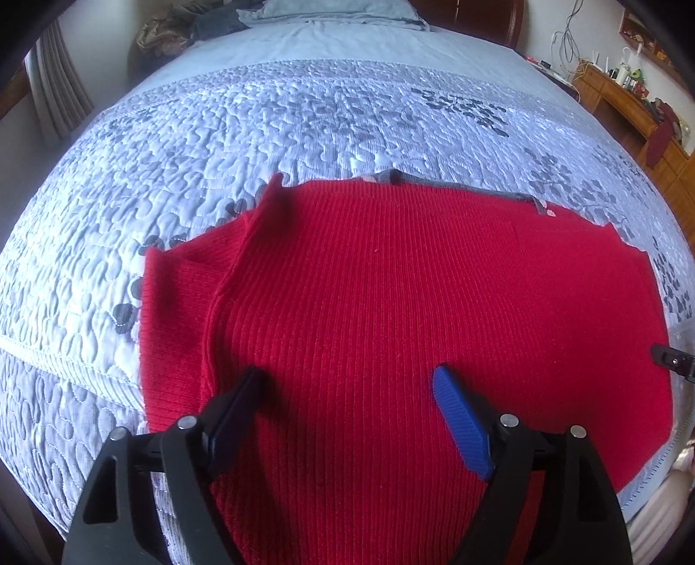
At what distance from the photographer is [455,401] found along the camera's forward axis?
88mm

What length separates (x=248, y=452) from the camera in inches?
3.52

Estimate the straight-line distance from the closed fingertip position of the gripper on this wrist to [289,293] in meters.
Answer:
0.046

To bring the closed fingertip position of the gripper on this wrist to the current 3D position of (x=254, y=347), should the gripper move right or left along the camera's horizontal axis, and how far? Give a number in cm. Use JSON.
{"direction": "left", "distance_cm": 4.1}

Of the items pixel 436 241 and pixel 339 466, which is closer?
pixel 339 466

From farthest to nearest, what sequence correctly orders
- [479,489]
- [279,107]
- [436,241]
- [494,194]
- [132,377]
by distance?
[279,107] → [494,194] → [436,241] → [132,377] → [479,489]

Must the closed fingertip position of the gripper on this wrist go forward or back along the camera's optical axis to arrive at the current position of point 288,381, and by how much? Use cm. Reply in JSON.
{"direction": "back", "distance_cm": 2.2}

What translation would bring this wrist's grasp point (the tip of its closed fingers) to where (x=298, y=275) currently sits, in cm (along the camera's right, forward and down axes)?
(-2.5, 0.8, -4.5)

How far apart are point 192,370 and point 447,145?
0.328 m

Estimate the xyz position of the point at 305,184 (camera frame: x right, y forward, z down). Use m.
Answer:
(-0.031, 0.190, -0.085)

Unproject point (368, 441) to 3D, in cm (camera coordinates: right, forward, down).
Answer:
(0.9, 9.7, 6.0)

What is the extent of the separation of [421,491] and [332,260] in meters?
0.125

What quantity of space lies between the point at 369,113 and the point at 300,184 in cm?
19.5

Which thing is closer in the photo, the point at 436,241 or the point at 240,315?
the point at 240,315

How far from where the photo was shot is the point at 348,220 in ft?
0.561

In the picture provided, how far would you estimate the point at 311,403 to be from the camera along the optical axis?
10.4 centimetres

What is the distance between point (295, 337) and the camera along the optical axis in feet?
0.388

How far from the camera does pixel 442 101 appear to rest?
1.104 ft

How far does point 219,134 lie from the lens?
0.815ft

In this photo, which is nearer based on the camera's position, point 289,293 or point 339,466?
point 339,466

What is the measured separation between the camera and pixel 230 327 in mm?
115

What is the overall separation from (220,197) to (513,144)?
38.7cm

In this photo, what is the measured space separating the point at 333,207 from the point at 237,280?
0.283 feet

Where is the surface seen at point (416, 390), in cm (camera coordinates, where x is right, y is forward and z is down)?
(3.1, 11.1, 4.3)

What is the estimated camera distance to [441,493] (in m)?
0.084

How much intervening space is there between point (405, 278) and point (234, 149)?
0.225 m

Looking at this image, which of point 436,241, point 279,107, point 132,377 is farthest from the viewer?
point 279,107
